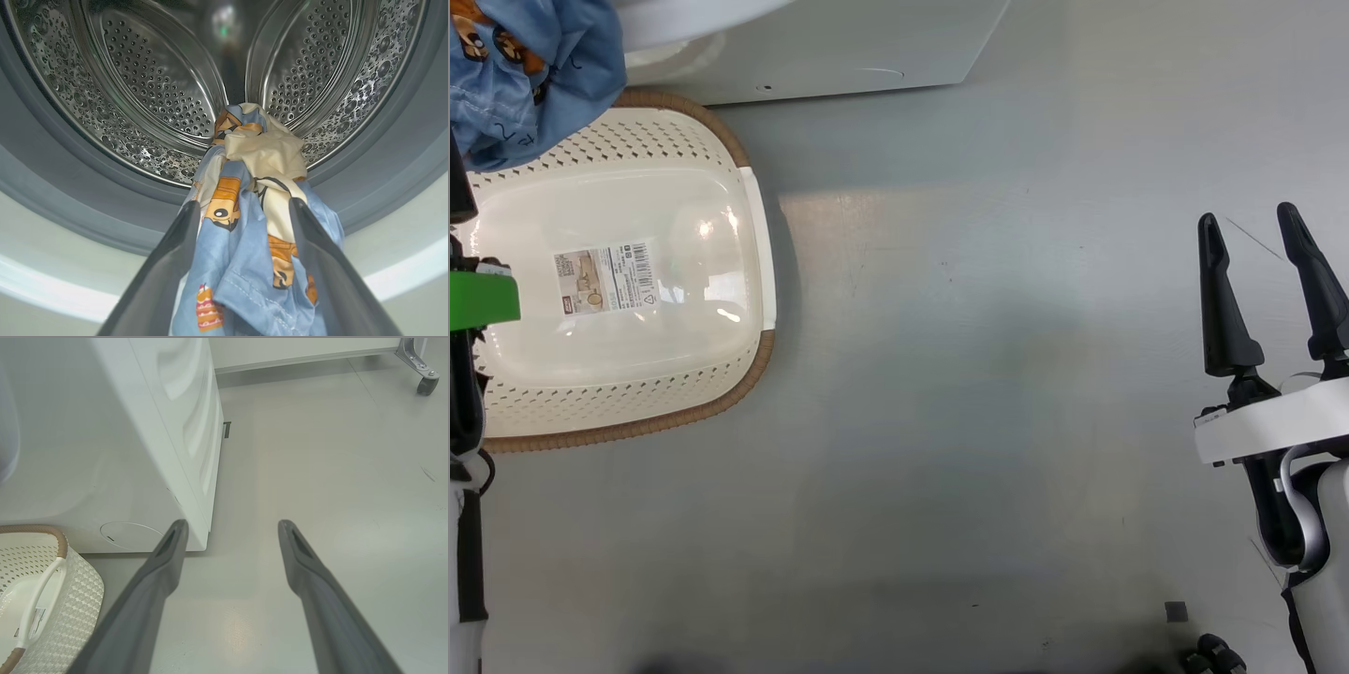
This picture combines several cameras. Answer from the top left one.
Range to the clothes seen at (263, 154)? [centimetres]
18
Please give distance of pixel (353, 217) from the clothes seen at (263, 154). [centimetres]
9
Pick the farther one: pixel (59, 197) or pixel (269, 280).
pixel (59, 197)
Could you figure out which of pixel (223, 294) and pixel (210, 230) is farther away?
pixel (210, 230)
